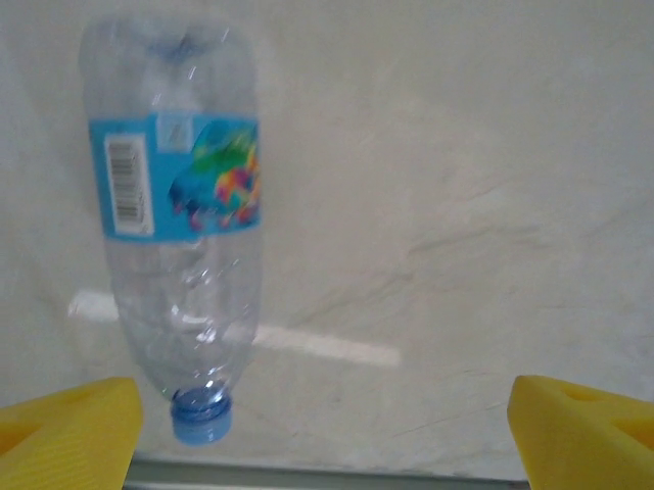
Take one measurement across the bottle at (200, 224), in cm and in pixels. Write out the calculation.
True span ≈ 6.3 cm
Opposite edges: (105, 236), (259, 218)
Span in pixels = √((259 - 105)² + (236 - 218)²) = 155 px
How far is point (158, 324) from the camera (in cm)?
17.4
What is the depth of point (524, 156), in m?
0.274
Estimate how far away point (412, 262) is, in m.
0.269
